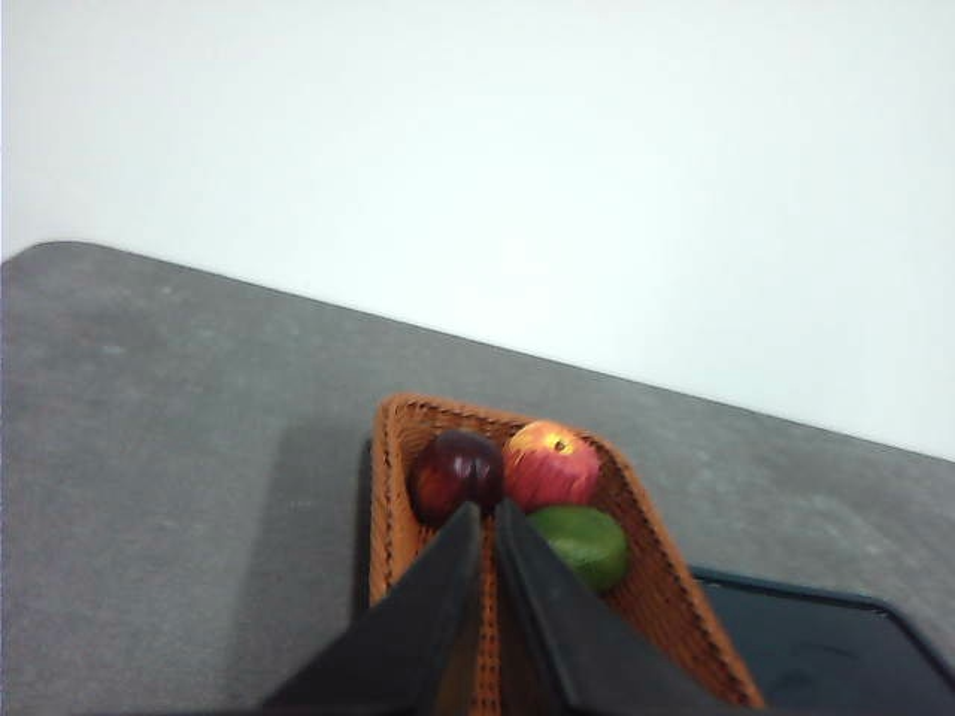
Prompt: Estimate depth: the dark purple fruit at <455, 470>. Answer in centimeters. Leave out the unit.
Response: 43.2

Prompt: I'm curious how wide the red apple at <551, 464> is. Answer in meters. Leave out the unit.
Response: 0.068

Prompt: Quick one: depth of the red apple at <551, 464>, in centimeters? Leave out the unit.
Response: 45.0

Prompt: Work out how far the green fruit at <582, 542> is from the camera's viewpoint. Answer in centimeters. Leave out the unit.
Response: 41.1

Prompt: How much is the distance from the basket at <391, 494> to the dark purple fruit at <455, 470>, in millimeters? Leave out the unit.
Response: 58

